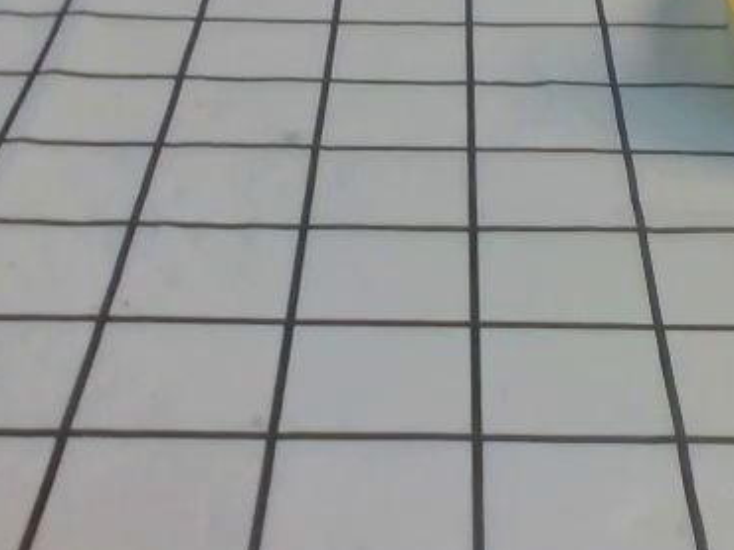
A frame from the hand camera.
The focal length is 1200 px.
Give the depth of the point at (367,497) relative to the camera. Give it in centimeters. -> 27.0 centimeters from the camera.
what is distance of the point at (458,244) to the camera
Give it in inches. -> Somewhere near 13.4 inches.
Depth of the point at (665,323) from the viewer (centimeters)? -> Approximately 31.1 centimeters.
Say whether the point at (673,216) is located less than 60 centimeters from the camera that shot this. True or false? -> True.
